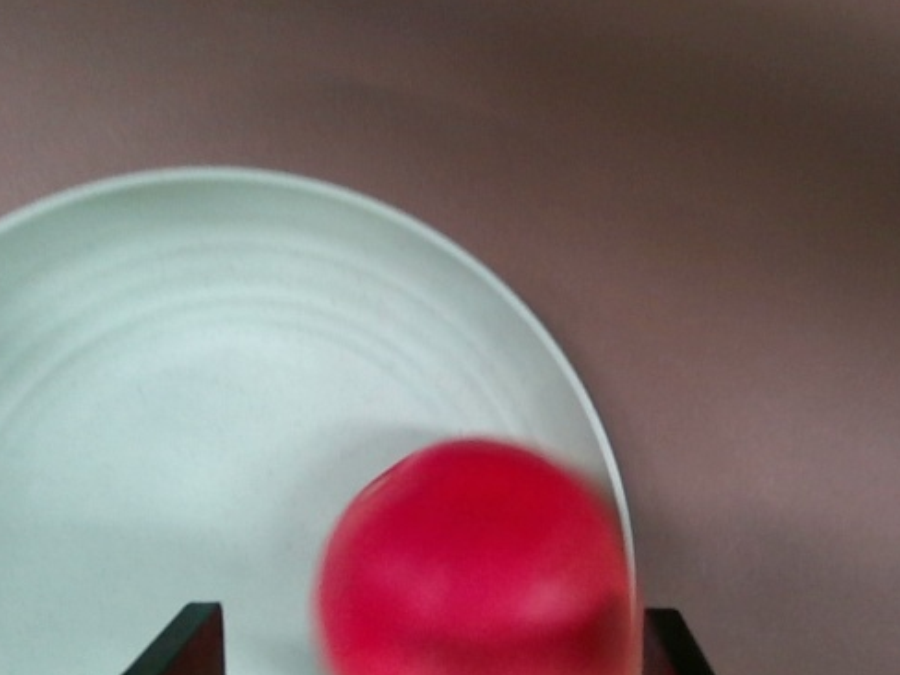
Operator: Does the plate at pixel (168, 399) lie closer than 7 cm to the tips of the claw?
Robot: no
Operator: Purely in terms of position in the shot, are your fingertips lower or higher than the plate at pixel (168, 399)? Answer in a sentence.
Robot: In the shot, the fingertips appear lower than the plate at pixel (168, 399).
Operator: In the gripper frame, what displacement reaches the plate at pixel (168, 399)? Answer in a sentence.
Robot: It's 8.3 cm left, 4.3 cm up and 5.5 cm forward.
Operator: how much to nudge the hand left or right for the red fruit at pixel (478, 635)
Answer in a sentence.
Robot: That's 0.9 cm right.
